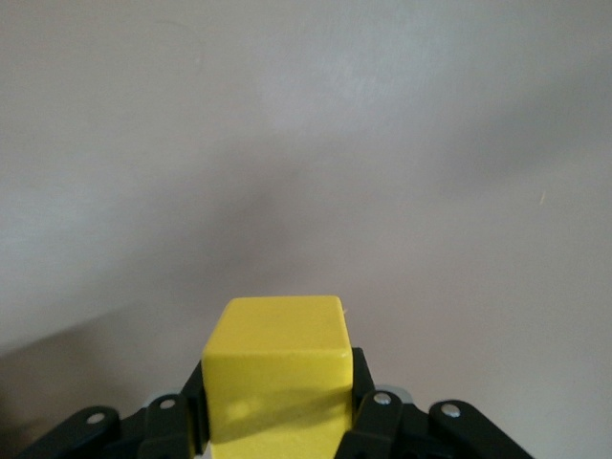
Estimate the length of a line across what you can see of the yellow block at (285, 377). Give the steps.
True size ≈ 5.1 cm
Endpoints: (204, 377), (351, 377)
Size in pixels = 351 - 204 = 147 px
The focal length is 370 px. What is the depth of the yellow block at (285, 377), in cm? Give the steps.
Distance = focal length * true size / size in pixels = 370 * 5.1 / 147 = 12.8 cm
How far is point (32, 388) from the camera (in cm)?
44.3
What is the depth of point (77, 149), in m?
0.368
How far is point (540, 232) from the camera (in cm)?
39.2
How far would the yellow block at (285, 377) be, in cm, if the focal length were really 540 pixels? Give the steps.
Distance = focal length * true size / size in pixels = 540 * 5.1 / 147 = 18.7 cm
